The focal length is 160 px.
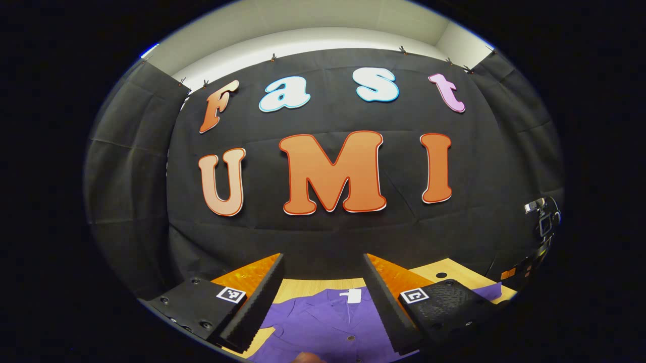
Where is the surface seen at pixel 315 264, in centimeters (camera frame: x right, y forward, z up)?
(-3.3, 63.4, -39.7)

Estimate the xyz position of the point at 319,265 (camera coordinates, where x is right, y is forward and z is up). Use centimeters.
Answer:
(-1.3, 63.3, -39.9)

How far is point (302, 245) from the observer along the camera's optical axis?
0.619 metres

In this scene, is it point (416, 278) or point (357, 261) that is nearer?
point (416, 278)

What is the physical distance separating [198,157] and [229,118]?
0.282 m

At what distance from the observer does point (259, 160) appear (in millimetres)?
601

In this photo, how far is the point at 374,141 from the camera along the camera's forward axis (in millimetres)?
531

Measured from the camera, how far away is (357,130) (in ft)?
1.784

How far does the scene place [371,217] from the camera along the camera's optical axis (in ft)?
1.846

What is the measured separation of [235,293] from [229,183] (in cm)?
67.0

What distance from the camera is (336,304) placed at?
0.440 m

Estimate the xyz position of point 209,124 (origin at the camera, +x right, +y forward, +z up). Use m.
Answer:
(-0.601, 0.643, 0.373)

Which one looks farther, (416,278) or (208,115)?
(208,115)

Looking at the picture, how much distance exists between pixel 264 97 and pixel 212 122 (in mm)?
324

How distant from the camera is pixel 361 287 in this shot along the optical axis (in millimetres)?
534

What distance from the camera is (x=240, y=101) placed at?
630 millimetres

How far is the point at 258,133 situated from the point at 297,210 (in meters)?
0.395

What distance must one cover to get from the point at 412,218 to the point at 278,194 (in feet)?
1.714

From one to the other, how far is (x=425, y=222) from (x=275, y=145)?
683 mm

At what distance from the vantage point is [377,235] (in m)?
0.578

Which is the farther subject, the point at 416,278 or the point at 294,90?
the point at 294,90
